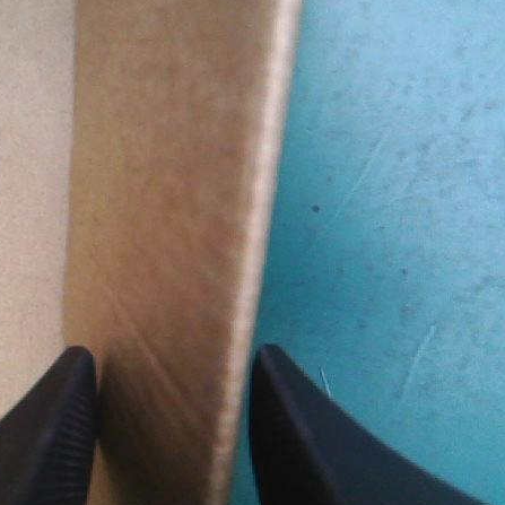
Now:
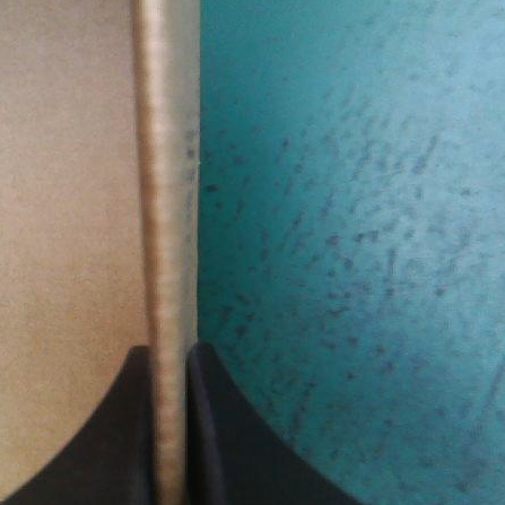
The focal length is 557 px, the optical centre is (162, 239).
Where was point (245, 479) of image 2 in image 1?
on the gripper
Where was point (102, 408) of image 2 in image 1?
on the gripper
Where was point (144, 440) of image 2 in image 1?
on the gripper
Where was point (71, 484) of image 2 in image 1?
on the gripper
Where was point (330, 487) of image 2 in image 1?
on the gripper
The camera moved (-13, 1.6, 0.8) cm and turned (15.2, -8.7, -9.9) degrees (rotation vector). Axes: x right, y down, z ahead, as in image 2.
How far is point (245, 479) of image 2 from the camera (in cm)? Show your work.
In image 1: it moves with the camera, so can't triangulate
Depth by eye ≈ 7.1 cm
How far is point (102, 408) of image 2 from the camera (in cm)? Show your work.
In image 1: it moves with the camera, so can't triangulate
Depth by eye ≈ 9.2 cm
